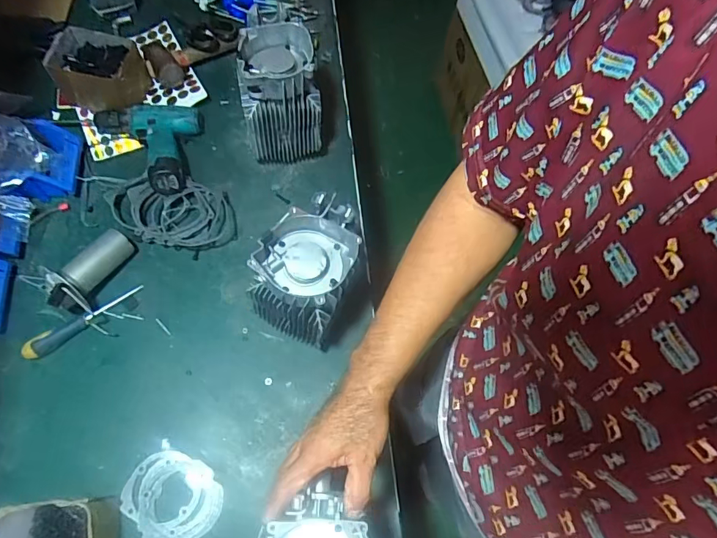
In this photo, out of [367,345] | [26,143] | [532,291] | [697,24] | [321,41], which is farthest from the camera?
[321,41]

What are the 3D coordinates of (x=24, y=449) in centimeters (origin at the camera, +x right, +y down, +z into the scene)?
(-48.0, 25.9, 60.9)

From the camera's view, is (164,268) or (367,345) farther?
(164,268)

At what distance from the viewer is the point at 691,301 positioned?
0.570ft

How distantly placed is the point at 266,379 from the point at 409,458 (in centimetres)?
72.8

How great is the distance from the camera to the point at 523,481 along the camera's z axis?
1.011ft

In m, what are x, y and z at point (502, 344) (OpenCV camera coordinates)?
(0.110, 0.059, 0.349)

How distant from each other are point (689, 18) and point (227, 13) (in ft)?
3.180

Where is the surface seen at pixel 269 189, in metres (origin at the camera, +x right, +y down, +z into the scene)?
(-0.167, -0.146, 0.823)

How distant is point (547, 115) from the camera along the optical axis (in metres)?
0.297

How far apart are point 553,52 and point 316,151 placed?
57.4 cm

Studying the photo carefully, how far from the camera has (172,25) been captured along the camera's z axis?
914 millimetres

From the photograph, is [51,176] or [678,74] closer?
[678,74]

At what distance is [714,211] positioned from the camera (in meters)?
0.165

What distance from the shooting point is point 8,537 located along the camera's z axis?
541 mm

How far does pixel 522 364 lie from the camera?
0.313m

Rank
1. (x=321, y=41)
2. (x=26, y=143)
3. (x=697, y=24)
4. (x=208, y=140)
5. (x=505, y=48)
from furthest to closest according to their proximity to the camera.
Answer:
(x=505, y=48) > (x=321, y=41) > (x=208, y=140) > (x=26, y=143) > (x=697, y=24)

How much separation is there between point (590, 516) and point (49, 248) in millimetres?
816

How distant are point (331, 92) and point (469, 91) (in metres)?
0.991

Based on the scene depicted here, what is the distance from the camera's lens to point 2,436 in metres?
0.608

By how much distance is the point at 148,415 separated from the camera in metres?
0.643

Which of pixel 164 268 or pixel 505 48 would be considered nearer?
pixel 164 268

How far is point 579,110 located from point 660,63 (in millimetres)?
53
